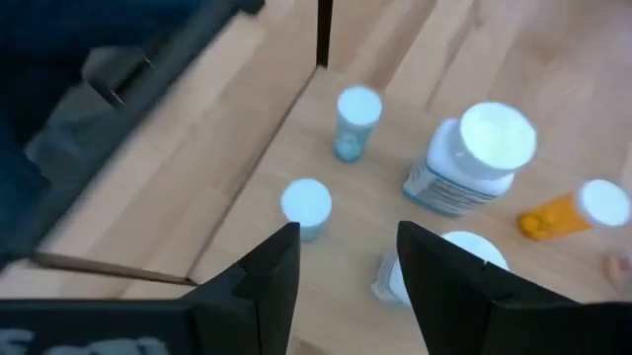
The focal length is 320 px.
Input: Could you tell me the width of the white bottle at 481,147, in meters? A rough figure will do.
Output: About 0.05 m.
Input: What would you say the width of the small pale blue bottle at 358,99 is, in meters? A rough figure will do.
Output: About 0.02 m.
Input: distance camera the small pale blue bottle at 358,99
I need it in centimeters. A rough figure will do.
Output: About 19 cm.
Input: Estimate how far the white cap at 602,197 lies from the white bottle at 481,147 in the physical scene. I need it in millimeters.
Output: About 82 mm.
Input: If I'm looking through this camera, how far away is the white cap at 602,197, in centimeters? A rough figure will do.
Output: About 17 cm.
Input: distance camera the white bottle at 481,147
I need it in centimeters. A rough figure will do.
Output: About 16 cm.
